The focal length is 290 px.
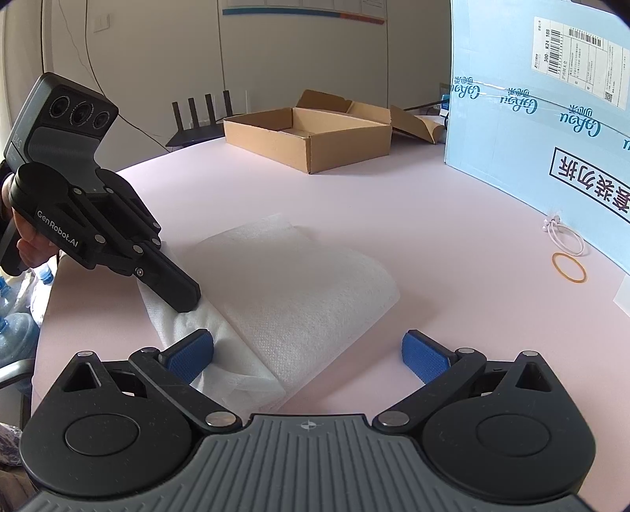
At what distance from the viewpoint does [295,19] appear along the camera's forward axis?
127.3 centimetres

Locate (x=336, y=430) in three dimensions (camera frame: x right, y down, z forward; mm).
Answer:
(6, 33, 52)

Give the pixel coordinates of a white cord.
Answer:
(567, 236)

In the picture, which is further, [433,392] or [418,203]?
[418,203]

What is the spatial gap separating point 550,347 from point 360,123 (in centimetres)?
43.5

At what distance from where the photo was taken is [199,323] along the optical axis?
0.536ft

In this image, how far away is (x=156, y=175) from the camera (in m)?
0.417

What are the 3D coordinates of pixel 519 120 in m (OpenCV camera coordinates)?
(0.265, -0.178, 0.261)

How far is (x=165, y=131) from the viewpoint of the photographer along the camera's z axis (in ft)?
4.263

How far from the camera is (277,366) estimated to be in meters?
0.142

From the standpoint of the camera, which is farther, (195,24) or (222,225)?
(195,24)

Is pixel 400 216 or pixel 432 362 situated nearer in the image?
pixel 432 362

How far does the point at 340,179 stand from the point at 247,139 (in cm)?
20.4

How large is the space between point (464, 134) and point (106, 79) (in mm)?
1535

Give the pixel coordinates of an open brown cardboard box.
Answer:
[311, 129]

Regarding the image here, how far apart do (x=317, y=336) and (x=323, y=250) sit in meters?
0.082

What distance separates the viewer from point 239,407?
0.378ft

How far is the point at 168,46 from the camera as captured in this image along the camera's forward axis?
3.458 ft

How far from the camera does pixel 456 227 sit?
252 millimetres
